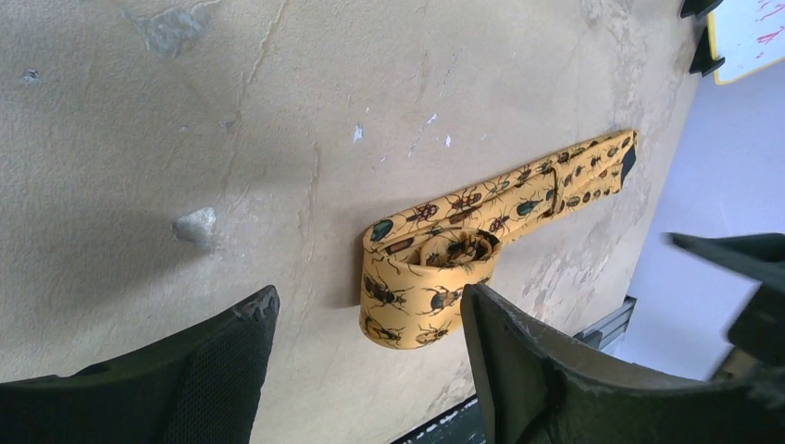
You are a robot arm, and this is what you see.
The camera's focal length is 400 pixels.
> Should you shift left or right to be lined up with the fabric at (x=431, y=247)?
To bring the tool in line with the fabric at (x=431, y=247), nudge it right.
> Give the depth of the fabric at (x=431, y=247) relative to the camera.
The camera sees the fabric at (x=431, y=247) at a depth of 0.236 meters.
